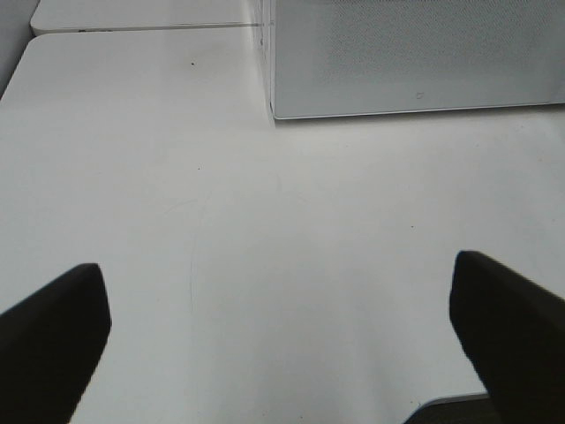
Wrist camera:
Tool tip moves 20 cm along its heading. Still short of the microwave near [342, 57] afterwards? Reply YES or NO.

YES

For the microwave, give the up-or-down offset from the gripper's boresight in the wrist image. Give it in cm.

About 4.0 cm up.

Left/right offset of the microwave with respect to the end effector in cm?

Around 7.5 cm to the right.

